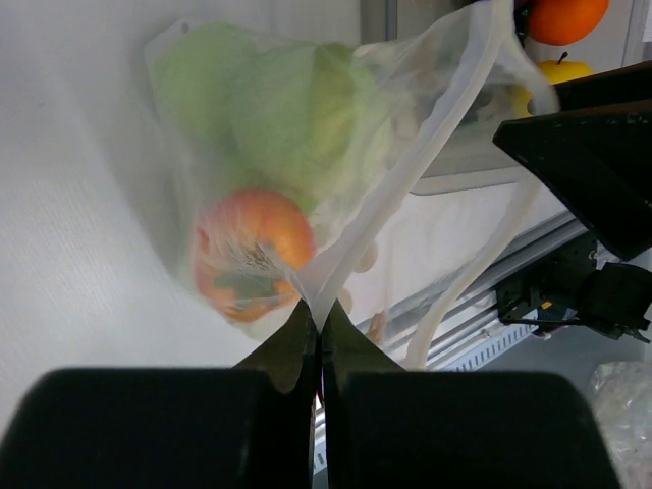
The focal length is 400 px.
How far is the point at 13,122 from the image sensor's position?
28.1cm

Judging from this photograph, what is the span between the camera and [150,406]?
3.1 centimetres

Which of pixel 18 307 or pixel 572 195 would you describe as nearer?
pixel 572 195

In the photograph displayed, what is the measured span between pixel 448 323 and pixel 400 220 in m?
0.17

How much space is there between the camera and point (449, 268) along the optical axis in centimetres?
49.8

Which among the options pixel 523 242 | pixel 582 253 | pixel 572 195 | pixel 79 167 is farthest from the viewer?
pixel 582 253

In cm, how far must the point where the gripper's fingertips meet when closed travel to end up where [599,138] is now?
13.3

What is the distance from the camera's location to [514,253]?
0.55 m

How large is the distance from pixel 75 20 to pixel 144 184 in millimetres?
123

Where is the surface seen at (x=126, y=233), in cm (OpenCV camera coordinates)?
(-16.8, -1.2, 33.1)

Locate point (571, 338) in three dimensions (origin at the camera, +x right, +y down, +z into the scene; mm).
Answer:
(404, 150, 653)

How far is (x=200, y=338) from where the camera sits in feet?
1.25

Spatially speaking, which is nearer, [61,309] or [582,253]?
[61,309]

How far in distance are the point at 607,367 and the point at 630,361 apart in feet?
0.20

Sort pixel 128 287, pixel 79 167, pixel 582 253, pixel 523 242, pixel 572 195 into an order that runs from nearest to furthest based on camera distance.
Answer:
pixel 572 195, pixel 79 167, pixel 128 287, pixel 523 242, pixel 582 253

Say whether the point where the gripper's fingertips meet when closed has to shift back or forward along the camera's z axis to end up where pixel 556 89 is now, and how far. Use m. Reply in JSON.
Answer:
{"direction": "forward", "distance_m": 0.061}

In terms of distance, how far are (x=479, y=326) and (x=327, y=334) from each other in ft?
1.64

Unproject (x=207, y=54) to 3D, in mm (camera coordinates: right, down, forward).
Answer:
(-97, -156, 317)

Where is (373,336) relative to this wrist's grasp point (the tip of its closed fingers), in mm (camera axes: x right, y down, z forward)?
(57, 86, 325)

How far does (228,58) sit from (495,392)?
0.35 meters

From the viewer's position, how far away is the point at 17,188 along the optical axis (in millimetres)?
292

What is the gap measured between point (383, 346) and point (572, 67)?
368 mm

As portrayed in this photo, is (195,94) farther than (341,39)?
No

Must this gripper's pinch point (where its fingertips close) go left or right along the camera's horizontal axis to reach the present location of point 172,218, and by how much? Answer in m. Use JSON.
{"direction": "left", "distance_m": 0.132}

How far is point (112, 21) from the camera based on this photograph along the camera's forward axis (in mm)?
290

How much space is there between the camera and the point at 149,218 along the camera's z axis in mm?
335

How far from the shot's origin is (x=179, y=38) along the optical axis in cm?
31.0
